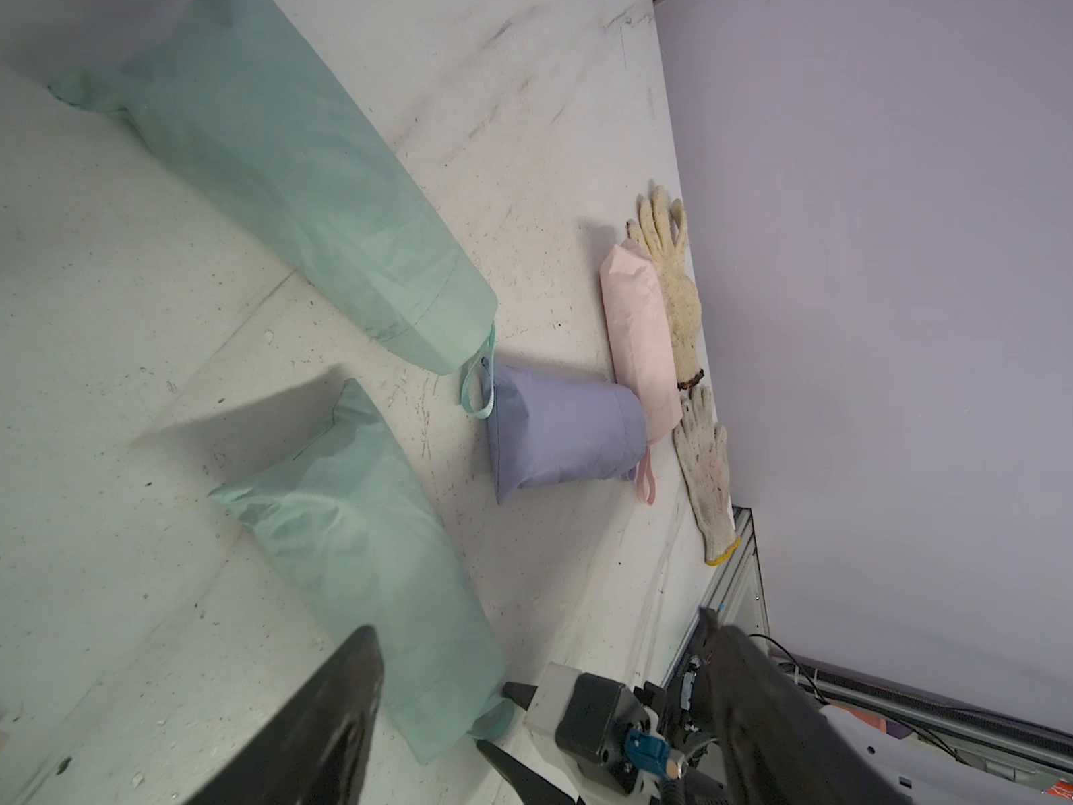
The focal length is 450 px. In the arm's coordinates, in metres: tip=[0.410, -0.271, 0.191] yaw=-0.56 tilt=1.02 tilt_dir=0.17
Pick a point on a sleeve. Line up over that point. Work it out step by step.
Sleeve: at (352, 543)
Where the gripper would land: (282, 559)
Gap right in the image: about 0.023 m
Gap up in the image: about 0.004 m
Image right, in the arm's axes = (cos(yaw), sin(yaw)) = (cos(-0.56), sin(-0.56)) = (0.847, -0.531)
Image up, in the arm's axes = (-sin(yaw), cos(yaw)) = (0.531, 0.847)
Move = gap right * image right + gap up * image up = 0.023 * (0.847, -0.531) + 0.004 * (0.531, 0.847) = (0.022, -0.009) m
Goal = tip + move = (0.410, -0.271) + (0.022, -0.009) = (0.432, -0.280) m
Distance to move = sqrt(0.022^2 + (-0.009)^2) = 0.024 m
Already lined up (within 0.02 m)? 0.024 >= 0.02, so no
